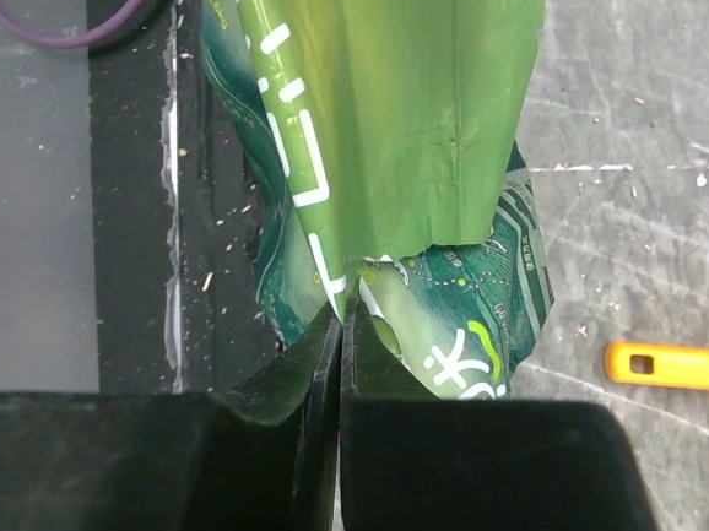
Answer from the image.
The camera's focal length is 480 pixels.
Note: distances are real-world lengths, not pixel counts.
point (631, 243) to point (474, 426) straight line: 11.8 inches
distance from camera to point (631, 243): 11.3 inches
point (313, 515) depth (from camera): 2.8 inches
